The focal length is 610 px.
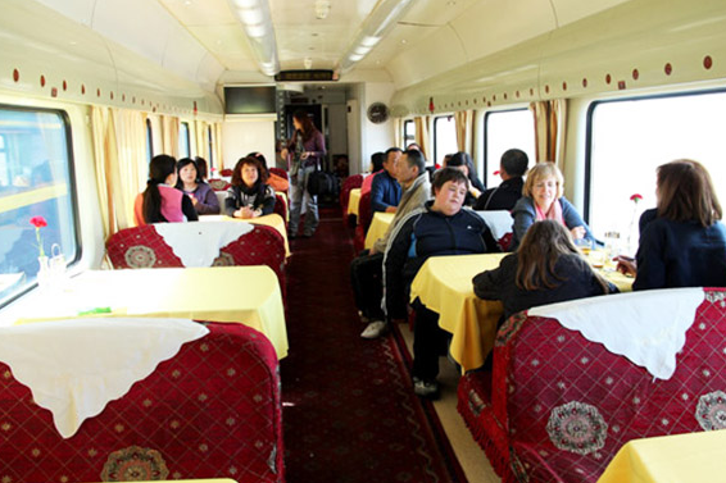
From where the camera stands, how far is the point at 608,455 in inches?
88.3

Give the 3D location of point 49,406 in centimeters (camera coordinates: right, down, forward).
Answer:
(-102, 54, 198)

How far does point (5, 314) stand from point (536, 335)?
8.64 feet

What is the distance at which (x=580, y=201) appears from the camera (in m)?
5.40

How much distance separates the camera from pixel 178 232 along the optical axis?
4.53m

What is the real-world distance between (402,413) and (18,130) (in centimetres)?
288

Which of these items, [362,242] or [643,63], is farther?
[362,242]

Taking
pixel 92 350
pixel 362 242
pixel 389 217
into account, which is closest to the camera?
pixel 92 350

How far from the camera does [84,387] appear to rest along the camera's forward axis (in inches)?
78.3

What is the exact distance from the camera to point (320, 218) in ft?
40.3

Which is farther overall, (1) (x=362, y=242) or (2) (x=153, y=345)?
(1) (x=362, y=242)

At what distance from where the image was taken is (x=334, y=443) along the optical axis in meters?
3.36

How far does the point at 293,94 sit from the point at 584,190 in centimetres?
1270

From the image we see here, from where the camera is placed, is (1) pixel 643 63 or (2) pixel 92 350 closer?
(2) pixel 92 350

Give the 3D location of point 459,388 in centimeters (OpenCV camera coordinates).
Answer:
(49, 74, 307)

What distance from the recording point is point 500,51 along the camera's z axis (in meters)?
6.51

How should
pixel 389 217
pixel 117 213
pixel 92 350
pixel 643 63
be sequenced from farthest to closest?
pixel 389 217, pixel 117 213, pixel 643 63, pixel 92 350

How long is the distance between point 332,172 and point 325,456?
1374 centimetres

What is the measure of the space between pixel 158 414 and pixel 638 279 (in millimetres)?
2250

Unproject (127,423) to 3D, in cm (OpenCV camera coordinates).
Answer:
(-78, 60, 201)

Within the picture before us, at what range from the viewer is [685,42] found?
3.48 meters

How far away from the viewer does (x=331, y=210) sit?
44.2 feet

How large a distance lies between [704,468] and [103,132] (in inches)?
174
